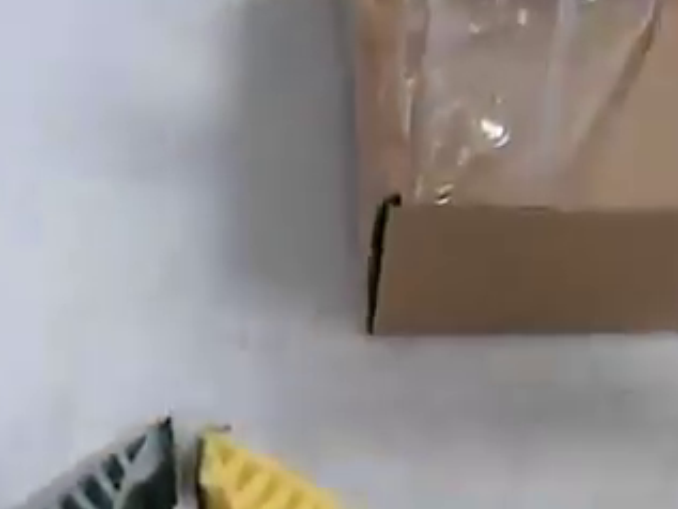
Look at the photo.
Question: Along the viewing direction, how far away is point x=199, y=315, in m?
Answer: 0.242

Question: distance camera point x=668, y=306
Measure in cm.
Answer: 23.8

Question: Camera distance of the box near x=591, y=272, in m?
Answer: 0.228

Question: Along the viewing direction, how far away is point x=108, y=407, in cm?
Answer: 22.5

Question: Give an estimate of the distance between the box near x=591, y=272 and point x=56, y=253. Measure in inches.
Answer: 5.3

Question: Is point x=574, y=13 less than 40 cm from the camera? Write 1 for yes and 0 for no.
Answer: 1

